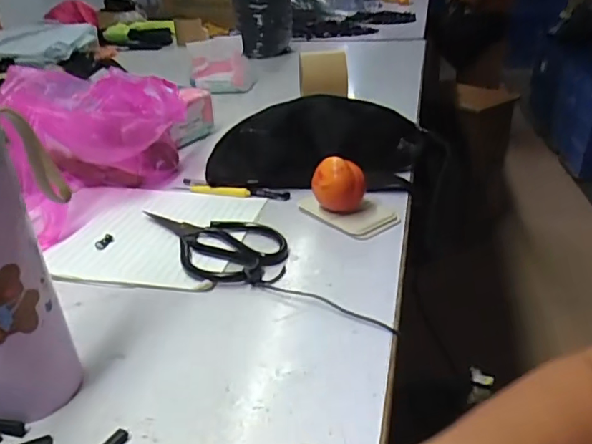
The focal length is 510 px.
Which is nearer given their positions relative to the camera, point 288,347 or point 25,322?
point 25,322

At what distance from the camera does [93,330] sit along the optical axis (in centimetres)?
41.8

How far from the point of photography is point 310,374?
0.366 m

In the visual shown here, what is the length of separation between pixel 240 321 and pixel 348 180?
0.655ft

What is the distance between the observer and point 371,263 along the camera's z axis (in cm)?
49.4

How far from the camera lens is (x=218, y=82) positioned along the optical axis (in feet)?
3.459

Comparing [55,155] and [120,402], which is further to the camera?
[55,155]

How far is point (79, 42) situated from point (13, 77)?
2.655 feet

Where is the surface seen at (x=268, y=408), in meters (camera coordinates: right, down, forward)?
(-0.018, 0.124, 0.342)

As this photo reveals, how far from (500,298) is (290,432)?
187.5cm

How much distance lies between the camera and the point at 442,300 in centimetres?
197.2

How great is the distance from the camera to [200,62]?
1106 mm

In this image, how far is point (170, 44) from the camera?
64.24 inches

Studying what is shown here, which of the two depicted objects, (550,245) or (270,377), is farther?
(550,245)

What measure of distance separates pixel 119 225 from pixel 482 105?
5.056 ft

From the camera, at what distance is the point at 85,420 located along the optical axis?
34.1 centimetres

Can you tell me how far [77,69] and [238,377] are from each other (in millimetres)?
1147

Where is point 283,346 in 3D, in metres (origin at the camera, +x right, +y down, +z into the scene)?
(-0.009, 0.095, 0.390)

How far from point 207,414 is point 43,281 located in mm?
135

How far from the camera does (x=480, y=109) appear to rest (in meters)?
1.748

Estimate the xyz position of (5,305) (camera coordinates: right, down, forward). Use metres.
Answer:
(-0.169, 0.049, 0.307)

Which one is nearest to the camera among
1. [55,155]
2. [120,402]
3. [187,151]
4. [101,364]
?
[120,402]

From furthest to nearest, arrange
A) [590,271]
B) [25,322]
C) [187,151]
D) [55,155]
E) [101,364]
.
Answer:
[590,271] > [187,151] > [55,155] > [101,364] > [25,322]
